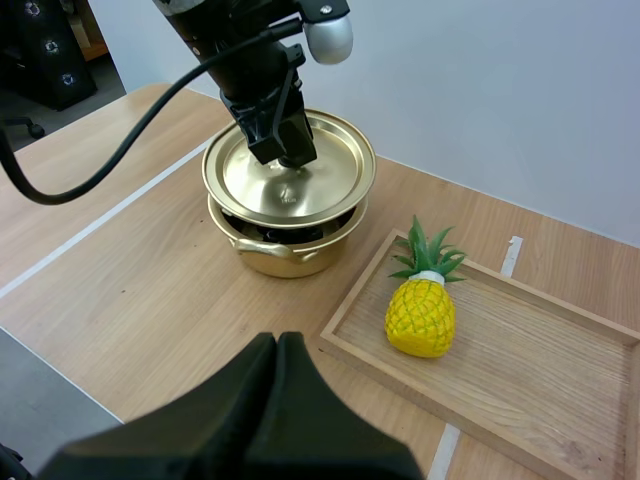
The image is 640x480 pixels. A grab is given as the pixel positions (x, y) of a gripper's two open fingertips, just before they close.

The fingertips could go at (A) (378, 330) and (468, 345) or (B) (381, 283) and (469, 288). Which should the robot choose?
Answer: B

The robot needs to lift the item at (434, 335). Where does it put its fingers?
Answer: [[376, 279], [454, 298]]

